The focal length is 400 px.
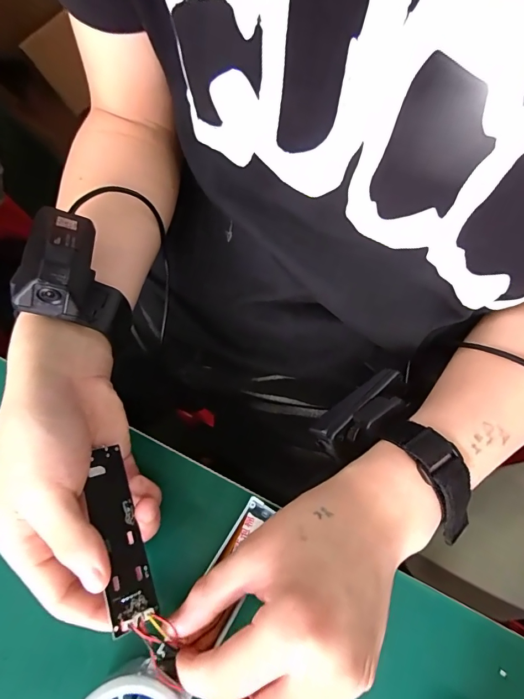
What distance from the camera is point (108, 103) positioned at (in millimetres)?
301

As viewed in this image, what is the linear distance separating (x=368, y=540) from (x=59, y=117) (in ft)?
4.440

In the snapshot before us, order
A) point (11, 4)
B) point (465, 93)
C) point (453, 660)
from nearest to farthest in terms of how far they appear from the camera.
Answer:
1. point (465, 93)
2. point (453, 660)
3. point (11, 4)

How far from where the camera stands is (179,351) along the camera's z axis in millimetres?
366

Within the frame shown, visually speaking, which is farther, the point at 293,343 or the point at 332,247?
the point at 293,343

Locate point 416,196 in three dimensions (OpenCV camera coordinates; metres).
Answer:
(0.098, -0.097, 0.252)

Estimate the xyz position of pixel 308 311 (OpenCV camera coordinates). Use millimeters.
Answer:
(38, -31, 327)

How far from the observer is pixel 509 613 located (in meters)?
0.453

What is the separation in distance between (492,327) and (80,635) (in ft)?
1.095

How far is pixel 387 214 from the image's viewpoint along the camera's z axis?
27.4 cm

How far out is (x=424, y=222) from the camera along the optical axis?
26.4 centimetres

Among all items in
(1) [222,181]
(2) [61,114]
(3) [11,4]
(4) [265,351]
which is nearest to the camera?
(1) [222,181]

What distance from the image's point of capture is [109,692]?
7.11 inches

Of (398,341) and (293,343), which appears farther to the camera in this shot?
(293,343)

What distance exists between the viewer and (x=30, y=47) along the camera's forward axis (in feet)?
3.144

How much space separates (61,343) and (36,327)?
0.016 m

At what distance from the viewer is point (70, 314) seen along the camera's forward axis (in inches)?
8.42

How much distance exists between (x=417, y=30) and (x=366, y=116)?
50 mm

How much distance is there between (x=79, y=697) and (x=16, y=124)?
48.14 inches

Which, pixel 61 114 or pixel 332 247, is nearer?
pixel 332 247

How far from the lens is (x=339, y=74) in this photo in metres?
0.209

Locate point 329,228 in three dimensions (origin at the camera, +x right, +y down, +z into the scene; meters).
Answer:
(0.051, -0.092, 0.302)

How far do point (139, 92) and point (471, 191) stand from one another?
0.773 ft
